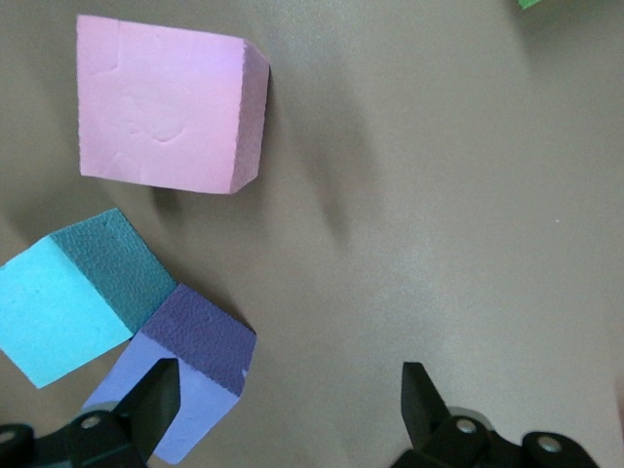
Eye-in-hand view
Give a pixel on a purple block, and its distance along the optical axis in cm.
(186, 374), 18.4 centimeters
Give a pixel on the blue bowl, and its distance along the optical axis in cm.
This photo doesn't show any blue bowl.
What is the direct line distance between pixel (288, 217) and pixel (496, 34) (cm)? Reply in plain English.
14.4 centimeters
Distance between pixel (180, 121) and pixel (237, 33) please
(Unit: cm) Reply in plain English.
I'd say 7.4 centimeters.
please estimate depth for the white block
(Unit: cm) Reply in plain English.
I can't answer that: there isn't a white block in the photo.
